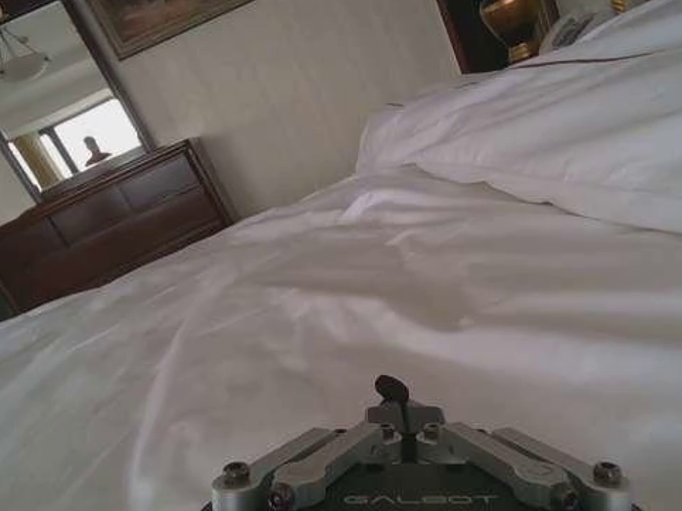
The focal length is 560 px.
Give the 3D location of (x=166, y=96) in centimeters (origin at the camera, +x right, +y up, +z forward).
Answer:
(-94.8, 86.1, 313.3)

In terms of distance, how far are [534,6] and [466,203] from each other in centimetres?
162.9

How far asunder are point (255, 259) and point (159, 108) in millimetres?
2573

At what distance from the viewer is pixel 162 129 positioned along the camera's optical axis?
316.6 centimetres

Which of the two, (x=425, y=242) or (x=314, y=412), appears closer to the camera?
(x=314, y=412)

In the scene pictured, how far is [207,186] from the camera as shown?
9.190 feet

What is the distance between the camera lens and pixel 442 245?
0.586 metres

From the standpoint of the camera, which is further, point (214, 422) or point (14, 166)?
point (14, 166)

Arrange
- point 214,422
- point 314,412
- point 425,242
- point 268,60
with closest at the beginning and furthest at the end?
point 314,412, point 214,422, point 425,242, point 268,60

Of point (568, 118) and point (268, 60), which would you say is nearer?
point (568, 118)

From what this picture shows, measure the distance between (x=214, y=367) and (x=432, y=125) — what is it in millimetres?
557

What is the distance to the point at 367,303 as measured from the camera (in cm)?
50.7

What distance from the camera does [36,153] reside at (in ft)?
9.991

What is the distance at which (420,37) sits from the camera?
10.674 ft

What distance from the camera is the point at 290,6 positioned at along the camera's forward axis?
3.125 meters

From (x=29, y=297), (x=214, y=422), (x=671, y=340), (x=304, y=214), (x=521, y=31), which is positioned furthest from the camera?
(x=29, y=297)

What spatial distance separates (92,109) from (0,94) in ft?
1.418

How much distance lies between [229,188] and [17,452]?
279.9 cm

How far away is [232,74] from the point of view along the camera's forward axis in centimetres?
316.0

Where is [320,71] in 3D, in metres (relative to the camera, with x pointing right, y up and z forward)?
(-0.111, 1.040, 3.219)

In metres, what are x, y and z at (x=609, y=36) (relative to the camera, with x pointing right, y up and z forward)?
(0.300, 0.245, 0.614)

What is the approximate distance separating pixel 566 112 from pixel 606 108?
54 millimetres

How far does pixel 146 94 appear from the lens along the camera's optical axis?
311.5 cm
